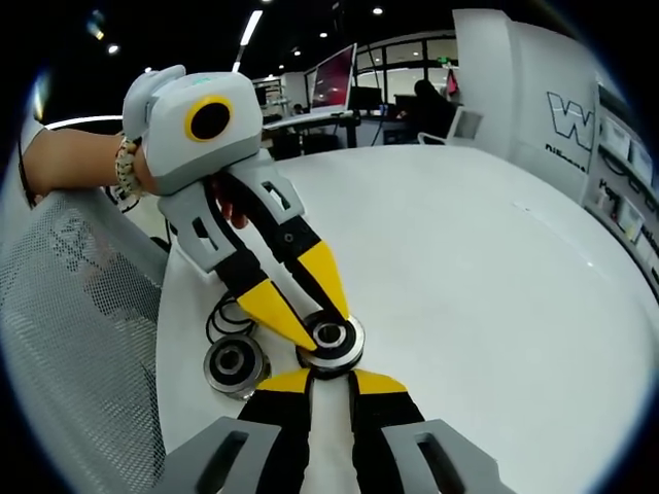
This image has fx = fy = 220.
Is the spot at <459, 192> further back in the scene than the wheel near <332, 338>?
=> yep
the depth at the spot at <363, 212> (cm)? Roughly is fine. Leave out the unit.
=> 28
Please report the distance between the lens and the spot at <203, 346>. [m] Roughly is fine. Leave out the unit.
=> 0.14
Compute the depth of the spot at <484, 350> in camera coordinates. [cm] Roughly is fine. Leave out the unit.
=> 12
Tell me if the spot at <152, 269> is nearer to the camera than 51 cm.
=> yep
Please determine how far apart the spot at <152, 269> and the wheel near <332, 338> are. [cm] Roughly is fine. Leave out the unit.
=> 24
